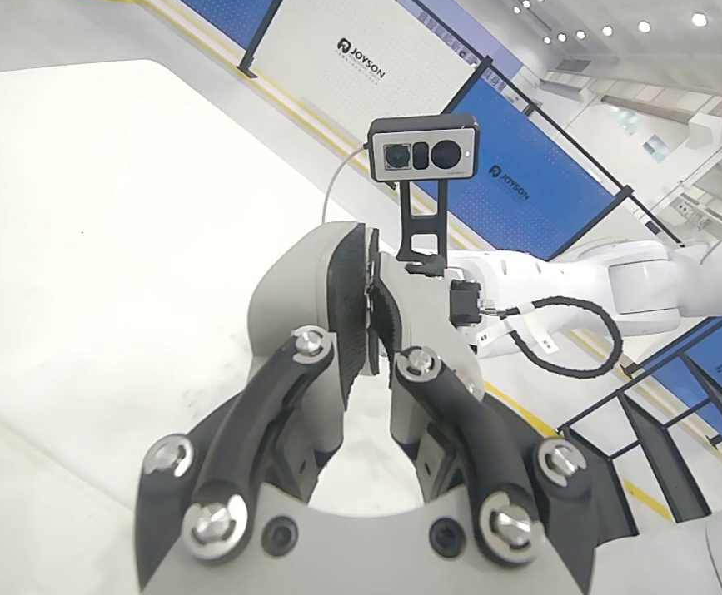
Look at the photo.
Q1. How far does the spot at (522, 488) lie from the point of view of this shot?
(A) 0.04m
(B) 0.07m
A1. B

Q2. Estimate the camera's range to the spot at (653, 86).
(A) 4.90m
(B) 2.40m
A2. A

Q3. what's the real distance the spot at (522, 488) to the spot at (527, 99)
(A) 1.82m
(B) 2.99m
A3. B

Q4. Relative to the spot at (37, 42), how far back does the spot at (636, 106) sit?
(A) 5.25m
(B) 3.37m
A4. B

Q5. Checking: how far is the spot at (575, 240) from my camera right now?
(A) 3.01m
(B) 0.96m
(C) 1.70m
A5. A

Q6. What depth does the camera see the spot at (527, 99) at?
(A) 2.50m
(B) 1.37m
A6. A

